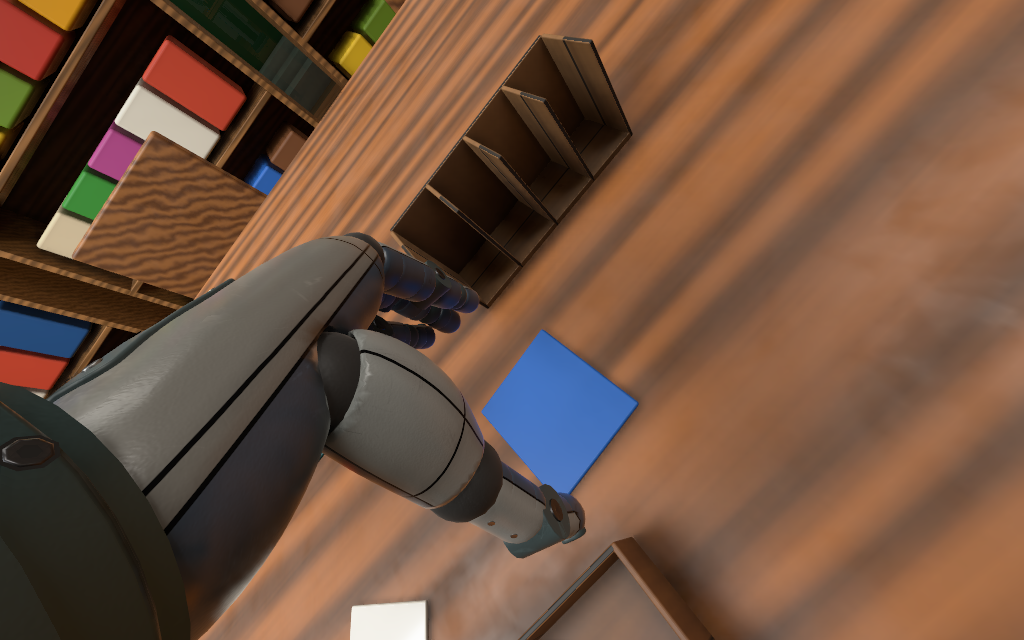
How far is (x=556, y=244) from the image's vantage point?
27.5 centimetres

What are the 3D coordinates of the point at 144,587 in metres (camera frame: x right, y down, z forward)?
(-0.038, 0.027, 0.039)

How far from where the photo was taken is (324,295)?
8.5 centimetres

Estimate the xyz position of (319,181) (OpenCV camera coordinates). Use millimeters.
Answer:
(-292, -210, 579)

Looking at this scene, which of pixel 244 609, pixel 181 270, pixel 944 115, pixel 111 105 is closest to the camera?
pixel 944 115

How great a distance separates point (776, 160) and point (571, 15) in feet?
0.886

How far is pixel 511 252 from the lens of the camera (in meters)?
0.290

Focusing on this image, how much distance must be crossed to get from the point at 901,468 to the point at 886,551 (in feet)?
0.100

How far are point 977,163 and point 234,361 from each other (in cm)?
27.1

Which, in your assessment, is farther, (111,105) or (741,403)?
(111,105)

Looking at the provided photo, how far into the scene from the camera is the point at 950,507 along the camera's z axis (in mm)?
133

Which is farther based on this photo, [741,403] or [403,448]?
[741,403]

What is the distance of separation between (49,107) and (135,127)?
0.752 feet

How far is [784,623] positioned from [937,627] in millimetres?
44

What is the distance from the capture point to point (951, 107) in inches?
6.80

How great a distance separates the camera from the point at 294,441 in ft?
0.201

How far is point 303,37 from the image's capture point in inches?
66.20

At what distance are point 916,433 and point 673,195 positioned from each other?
0.525ft

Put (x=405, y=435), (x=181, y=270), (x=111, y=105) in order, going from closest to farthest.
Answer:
(x=405, y=435)
(x=181, y=270)
(x=111, y=105)

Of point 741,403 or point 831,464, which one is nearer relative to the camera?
point 831,464

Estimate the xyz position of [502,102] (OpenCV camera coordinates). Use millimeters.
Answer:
(-6, -145, 254)

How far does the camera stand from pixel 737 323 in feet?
0.626

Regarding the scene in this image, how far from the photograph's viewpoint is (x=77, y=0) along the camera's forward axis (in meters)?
1.345
